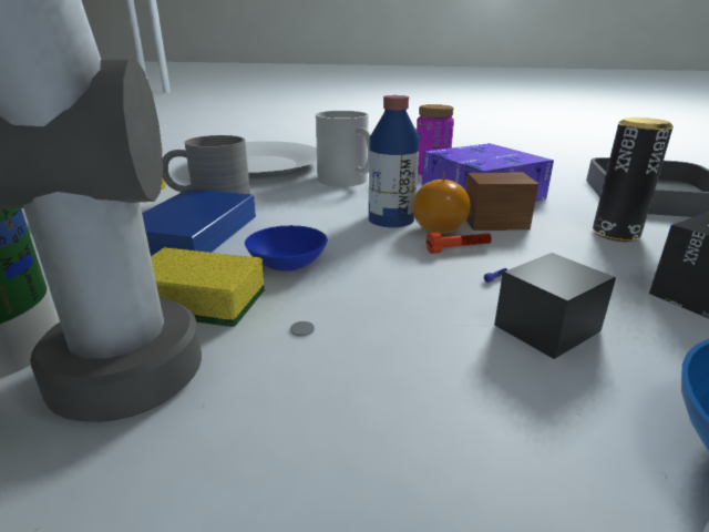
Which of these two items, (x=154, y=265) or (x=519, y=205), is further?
(x=519, y=205)

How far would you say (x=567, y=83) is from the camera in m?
2.31

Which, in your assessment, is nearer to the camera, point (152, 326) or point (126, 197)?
point (126, 197)

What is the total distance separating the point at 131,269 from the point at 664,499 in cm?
32.1

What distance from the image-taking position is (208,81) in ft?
7.64

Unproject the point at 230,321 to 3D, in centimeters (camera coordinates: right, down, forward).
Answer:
(-10.1, 4.6, 38.6)

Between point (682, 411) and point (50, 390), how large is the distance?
0.40m

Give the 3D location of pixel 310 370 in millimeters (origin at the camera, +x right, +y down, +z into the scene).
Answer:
(-31, 75, 339)

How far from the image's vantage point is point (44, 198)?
0.25 metres

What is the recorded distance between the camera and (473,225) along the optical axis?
579 mm

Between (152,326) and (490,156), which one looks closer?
(152,326)

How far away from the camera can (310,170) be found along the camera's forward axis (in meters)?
0.83

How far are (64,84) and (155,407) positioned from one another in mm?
195

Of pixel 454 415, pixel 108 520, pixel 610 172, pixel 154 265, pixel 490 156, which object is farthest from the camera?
pixel 490 156

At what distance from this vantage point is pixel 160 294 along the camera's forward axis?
1.277ft

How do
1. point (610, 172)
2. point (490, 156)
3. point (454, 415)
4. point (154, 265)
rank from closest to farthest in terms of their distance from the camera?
1. point (454, 415)
2. point (154, 265)
3. point (610, 172)
4. point (490, 156)

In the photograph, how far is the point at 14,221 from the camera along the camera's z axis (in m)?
0.32

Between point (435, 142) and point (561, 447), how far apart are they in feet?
1.90

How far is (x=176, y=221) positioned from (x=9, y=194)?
0.906 feet

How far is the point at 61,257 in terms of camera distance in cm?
26.3

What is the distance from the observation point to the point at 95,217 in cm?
25.9

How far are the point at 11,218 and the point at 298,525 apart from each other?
0.890 ft

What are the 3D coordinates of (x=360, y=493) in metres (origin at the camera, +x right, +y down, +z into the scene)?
(0.003, 0.120, 0.249)
